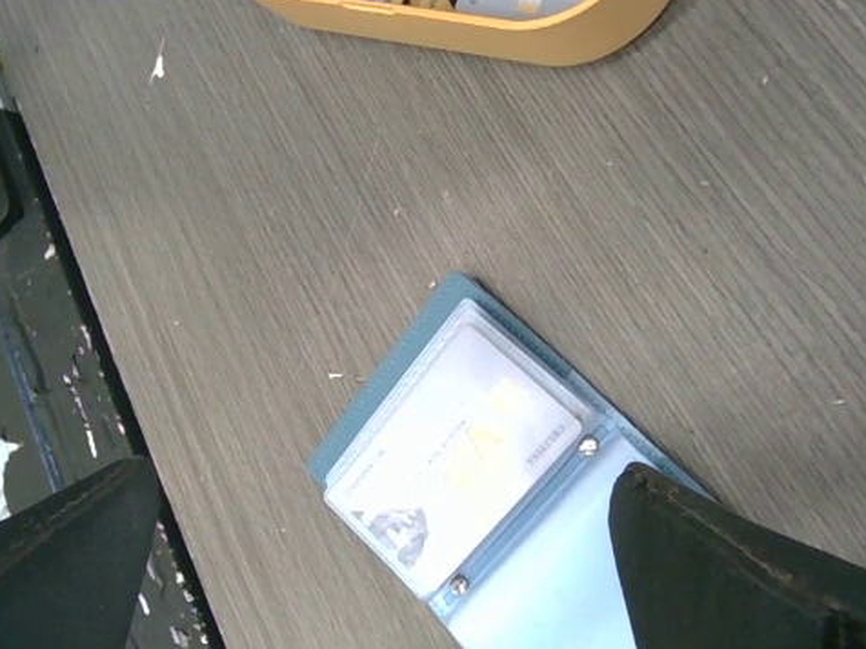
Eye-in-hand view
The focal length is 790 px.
Question: Which one's nearer to the gripper jaws — the blue fold-over card holder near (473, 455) or the oval yellow-orange tray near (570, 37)?
Answer: blue fold-over card holder

